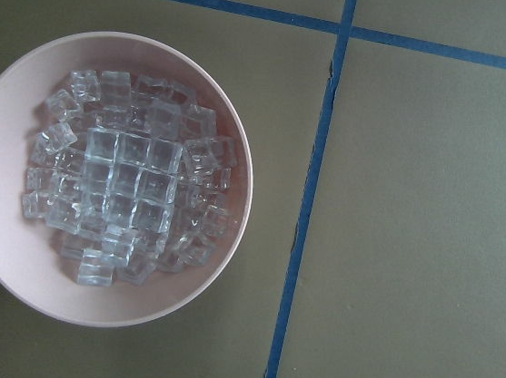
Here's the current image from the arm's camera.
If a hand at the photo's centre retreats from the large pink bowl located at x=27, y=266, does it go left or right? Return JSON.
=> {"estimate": "right"}
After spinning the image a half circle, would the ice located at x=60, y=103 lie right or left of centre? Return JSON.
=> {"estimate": "right"}
